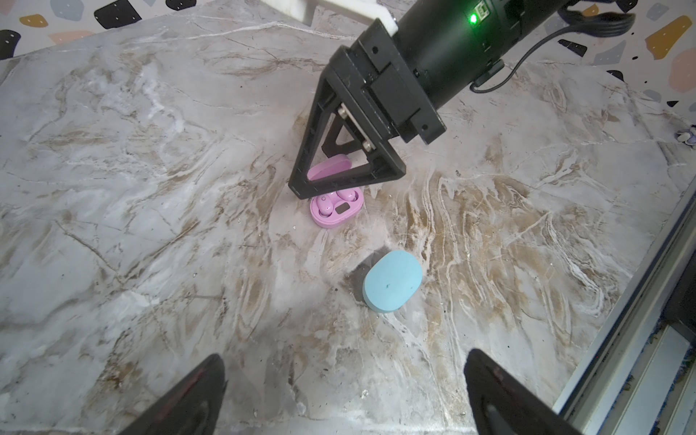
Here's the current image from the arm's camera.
left/right shift for the pink charging case at <334, 207> (centimetres): 0.6 to the left
the light blue case at <395, 277> L/R of the fingertips: right
the pink charging case at <334, 207> axial distance ahead of gripper (centimetres): 17.4
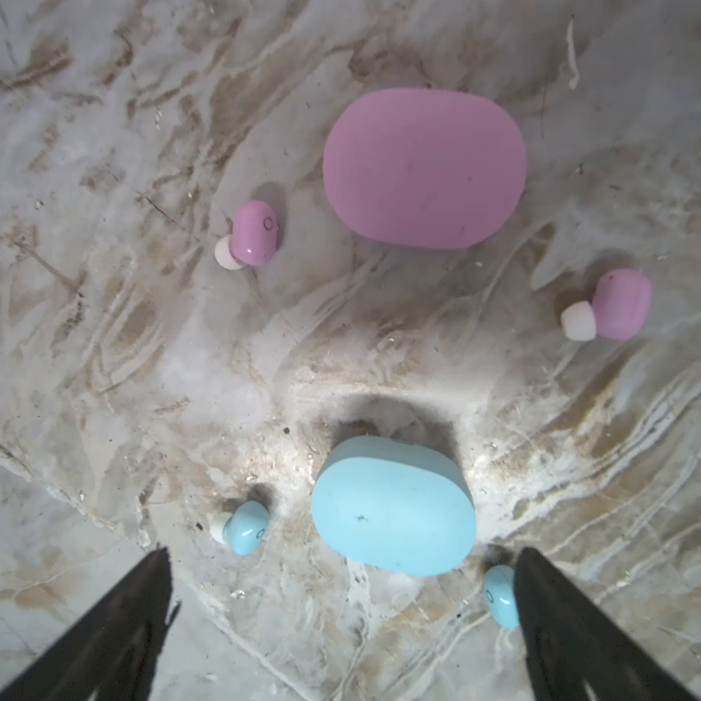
left/right shift for the blue earbud at <498, 578> (centimetres): 6.3 to the right
the pale blue charging case at <393, 502> L/R of the fingertips: right
the blue earbud at <498, 578> axial distance ahead of gripper (centimetres): 3.8
